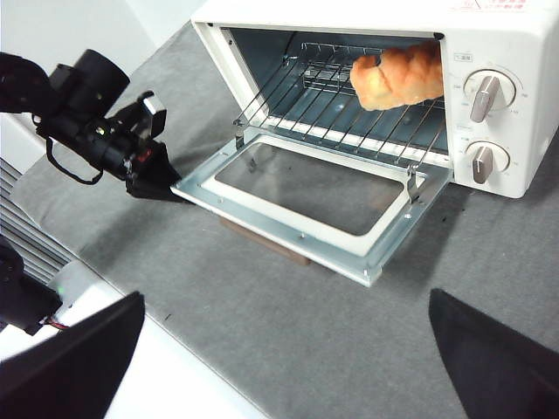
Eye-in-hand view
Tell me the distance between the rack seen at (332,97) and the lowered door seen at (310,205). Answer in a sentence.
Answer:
The estimated distance from the lowered door seen at (310,205) to the rack seen at (332,97) is 0.144 metres.
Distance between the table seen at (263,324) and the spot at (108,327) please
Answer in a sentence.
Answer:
The segment joining the table seen at (263,324) and the spot at (108,327) has a length of 0.334 metres.
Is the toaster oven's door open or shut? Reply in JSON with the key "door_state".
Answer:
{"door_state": "open"}
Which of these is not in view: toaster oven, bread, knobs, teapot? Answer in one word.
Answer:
Teapot
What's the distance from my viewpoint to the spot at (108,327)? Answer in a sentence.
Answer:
The camera sees the spot at (108,327) at a depth of 0.101 metres.
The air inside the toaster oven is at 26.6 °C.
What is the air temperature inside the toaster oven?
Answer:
26.6 °C
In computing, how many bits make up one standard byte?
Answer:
Eight bits
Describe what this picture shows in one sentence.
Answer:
A white toaster oven sits on a grey surface with its door lowered and a piece of bread on its wire rack, while a black robot arm is at the left.
